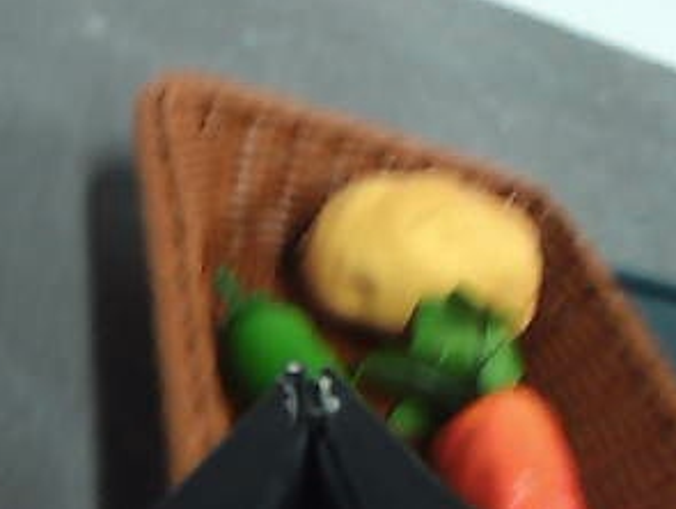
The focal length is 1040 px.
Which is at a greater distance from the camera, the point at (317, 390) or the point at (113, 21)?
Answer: point at (113, 21)
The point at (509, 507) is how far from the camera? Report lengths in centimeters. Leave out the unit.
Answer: 31.5
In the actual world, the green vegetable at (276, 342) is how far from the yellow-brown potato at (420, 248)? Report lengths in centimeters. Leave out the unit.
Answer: 7.0
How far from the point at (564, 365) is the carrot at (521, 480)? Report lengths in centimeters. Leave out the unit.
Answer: 9.1
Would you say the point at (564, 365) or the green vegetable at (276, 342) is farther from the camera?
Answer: point at (564, 365)
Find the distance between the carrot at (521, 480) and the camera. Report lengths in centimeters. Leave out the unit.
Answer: 32.0
